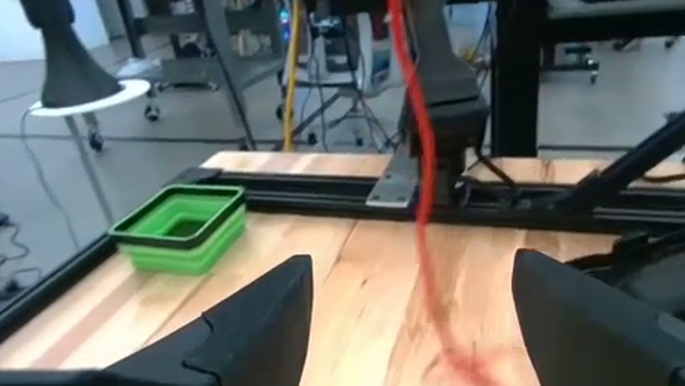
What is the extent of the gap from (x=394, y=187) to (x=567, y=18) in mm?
464

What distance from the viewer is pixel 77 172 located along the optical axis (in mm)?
2878

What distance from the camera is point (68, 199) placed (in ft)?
8.343

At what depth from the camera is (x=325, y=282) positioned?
49.1 centimetres

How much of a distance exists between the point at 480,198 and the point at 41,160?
330.6cm

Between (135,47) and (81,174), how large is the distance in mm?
1080

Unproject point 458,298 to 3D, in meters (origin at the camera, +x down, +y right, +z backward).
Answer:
(0.096, 0.106, -0.438)

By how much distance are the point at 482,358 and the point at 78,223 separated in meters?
2.315

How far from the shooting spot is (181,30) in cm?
320.8

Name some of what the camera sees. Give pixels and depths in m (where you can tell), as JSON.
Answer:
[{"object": "black frame rail", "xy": [521, 193], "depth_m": 0.548}, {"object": "cord", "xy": [422, 186]}]

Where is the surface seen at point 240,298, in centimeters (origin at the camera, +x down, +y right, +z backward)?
(1.7, -1.6, -8.0)

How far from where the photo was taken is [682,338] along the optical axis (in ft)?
0.206

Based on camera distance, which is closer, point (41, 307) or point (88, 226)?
point (41, 307)

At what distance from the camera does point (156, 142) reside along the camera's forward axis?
10.285 ft

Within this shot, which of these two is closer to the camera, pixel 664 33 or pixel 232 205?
pixel 232 205

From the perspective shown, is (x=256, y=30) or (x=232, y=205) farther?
(x=256, y=30)

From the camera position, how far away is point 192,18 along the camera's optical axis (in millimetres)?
3182

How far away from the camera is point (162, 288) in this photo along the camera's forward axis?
0.520 m
